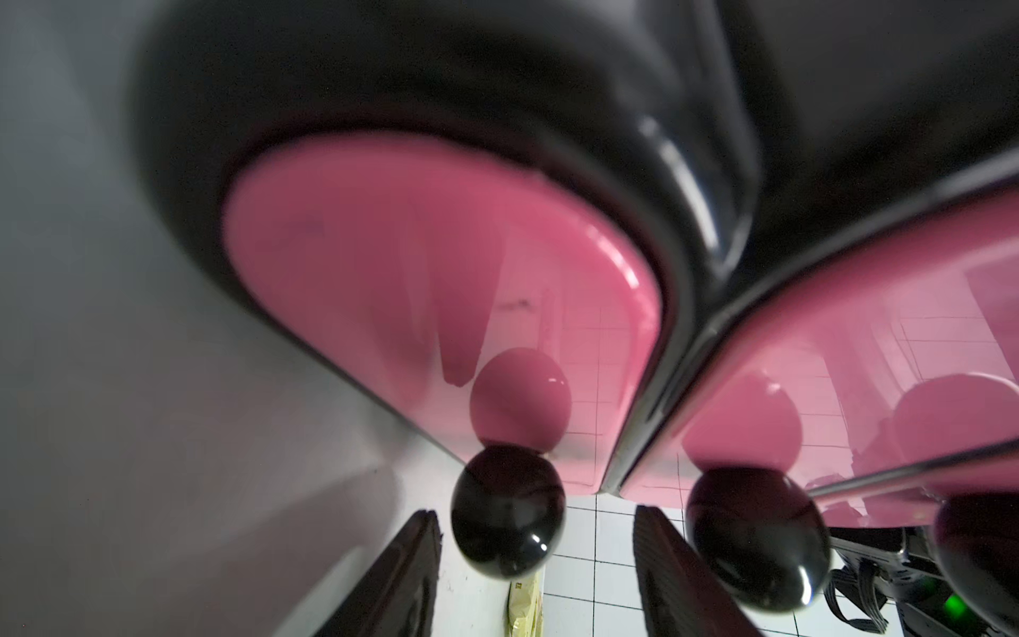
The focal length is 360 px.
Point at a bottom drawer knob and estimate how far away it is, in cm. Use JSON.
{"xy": [508, 510], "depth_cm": 8.3}
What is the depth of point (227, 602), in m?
0.050
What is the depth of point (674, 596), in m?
0.068
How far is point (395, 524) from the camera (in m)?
0.099
